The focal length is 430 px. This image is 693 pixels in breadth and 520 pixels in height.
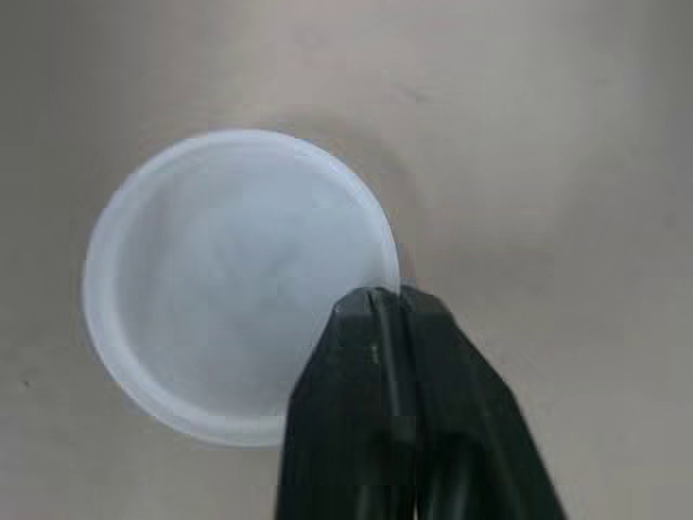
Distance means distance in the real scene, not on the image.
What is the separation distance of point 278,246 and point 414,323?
4.3 centimetres

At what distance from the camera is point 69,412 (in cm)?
9.8

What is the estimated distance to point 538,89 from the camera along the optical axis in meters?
0.099

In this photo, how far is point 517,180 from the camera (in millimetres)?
99

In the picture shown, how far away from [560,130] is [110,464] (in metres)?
0.132

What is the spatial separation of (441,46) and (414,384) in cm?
8.0

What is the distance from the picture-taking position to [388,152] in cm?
9.9

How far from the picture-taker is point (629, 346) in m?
0.098

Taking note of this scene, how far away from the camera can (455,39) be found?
0.328ft

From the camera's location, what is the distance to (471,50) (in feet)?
0.328

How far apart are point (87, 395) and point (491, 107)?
11.7cm

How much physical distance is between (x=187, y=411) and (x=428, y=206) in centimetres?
7.2

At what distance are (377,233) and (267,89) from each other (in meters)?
0.043

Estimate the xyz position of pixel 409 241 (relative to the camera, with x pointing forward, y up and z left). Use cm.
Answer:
(9.8, 0.4, -1.4)

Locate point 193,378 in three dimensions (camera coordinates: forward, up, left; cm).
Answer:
(9.7, -2.7, 3.6)

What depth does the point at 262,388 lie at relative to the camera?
0.100 meters

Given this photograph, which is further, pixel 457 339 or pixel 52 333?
pixel 52 333

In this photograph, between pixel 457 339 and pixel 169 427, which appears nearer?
pixel 457 339

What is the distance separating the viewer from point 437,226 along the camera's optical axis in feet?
0.323

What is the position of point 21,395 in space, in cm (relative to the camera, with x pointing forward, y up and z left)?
(9.9, -3.2, 7.8)
